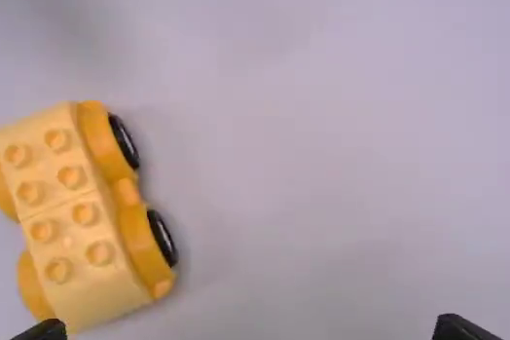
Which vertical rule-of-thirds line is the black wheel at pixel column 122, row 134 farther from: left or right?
right
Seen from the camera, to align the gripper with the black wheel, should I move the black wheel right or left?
right
